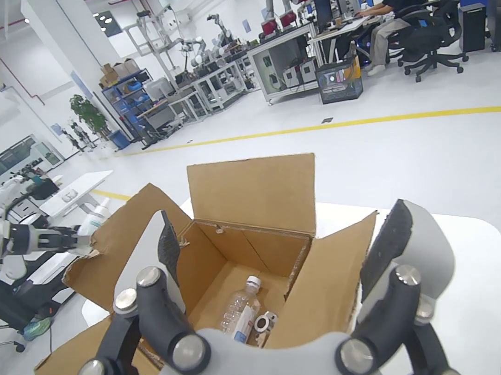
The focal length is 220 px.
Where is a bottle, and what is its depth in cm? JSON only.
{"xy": [242, 310], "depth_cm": 41.6}
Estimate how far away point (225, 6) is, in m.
5.450
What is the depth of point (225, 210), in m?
0.427
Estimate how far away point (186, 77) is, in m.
5.174
